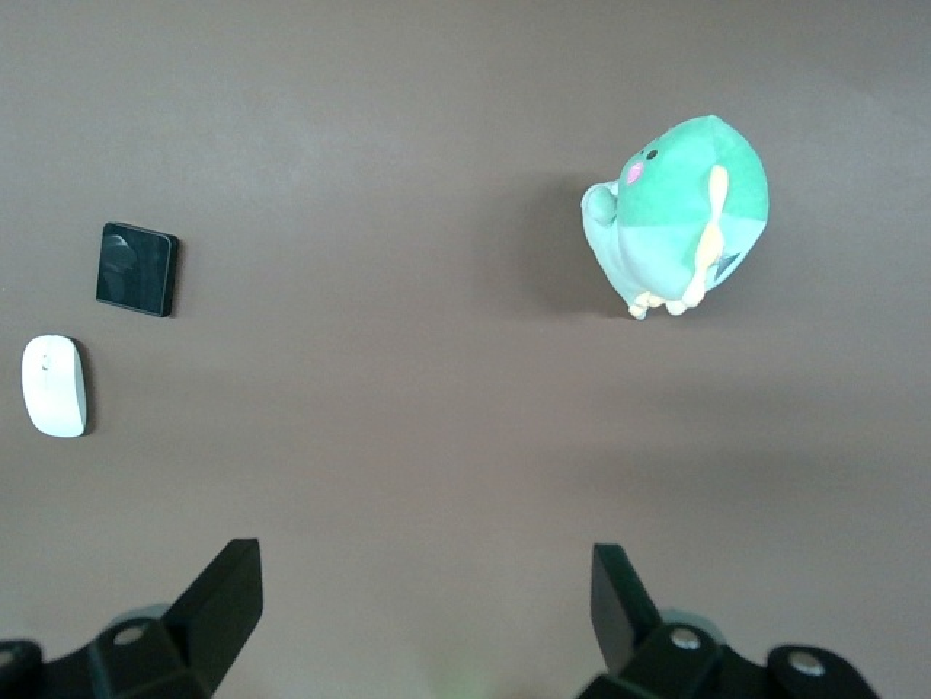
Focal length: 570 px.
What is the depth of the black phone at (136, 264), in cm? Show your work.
Real size ≈ 8.3 cm
Edges: (132, 309), (141, 229)
Size in the image = √((141 - 132)² + (309 - 229)²) = 81 px
Depth = focal length · real size / size in the image = 570 · 8.3 / 81 = 58.4 cm
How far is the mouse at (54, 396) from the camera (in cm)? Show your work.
Real size ≈ 11.1 cm
Edges: (49, 335), (58, 436)
Size in the image = √((58 - 49)² + (436 - 335)²) = 101 px
Depth = focal length · real size / size in the image = 570 · 11.1 / 101 = 62.6 cm
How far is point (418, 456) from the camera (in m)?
0.608
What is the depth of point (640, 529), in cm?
60.8
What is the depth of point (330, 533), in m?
0.631
